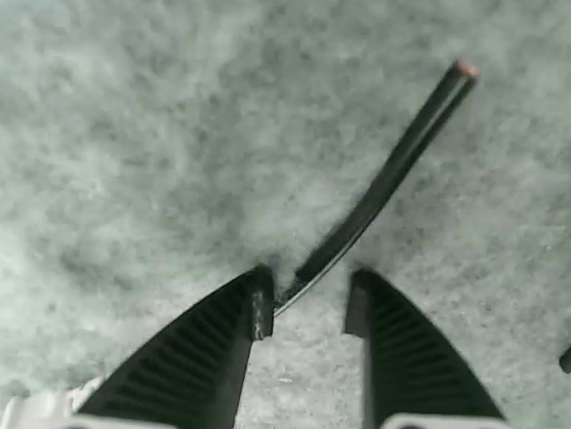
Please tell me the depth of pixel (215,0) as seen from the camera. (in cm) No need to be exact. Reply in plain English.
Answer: The z-distance from the camera to pixel (215,0) is 8 centimeters.
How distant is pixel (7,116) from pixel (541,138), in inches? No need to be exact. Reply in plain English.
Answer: The distance separating pixel (541,138) and pixel (7,116) is roughly 4 inches.
